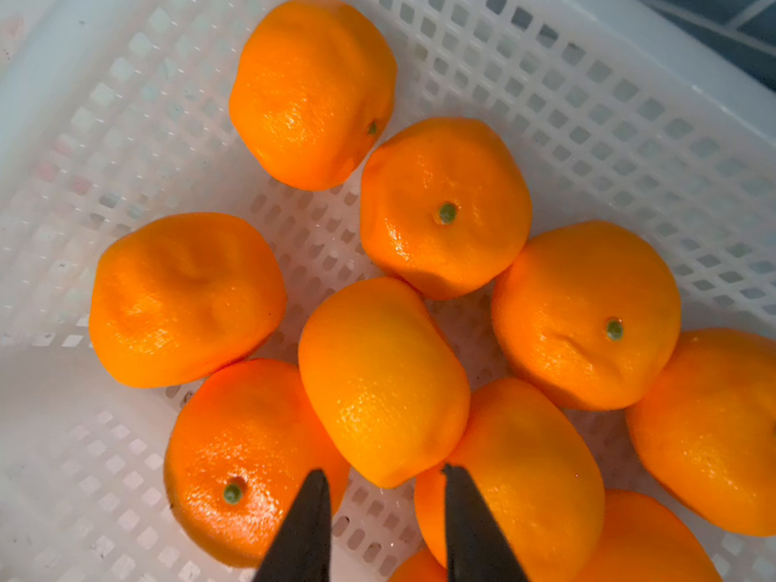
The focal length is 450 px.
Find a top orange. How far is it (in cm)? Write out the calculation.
Location: (313, 93)
Opposite edges: (259, 161), (366, 18)
Size in the image = sqrt((366 - 259)**2 + (161 - 18)**2) = 179 px
Real size ~ 7.0 cm
Depth = focal length * real size / size in the image = 450 * 7.0 / 179 = 17.6 cm
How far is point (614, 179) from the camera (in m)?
0.186
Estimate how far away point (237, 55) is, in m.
0.192
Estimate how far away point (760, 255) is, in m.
0.172
